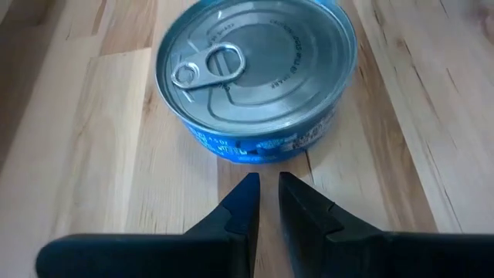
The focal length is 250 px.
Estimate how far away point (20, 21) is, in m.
0.197
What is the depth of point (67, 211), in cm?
12.2
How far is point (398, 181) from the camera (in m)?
0.107
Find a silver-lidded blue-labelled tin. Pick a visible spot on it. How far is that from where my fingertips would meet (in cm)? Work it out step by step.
Where the fingertips would meet: at (271, 185), depth ≈ 11.0 cm
Silver-lidded blue-labelled tin: at (256, 61), depth ≈ 10.2 cm
Forward = object depth - fingertip depth = 10.2 - 11.0 = -0.8 cm
Right of the fingertips ≈ -0.7 cm
Down from the fingertips ≈ -5.2 cm
Straight-line distance = √(forward² + right² + down²) = √((-0.8)² + (-0.7)² + (-5.2)²) = 5.3 cm
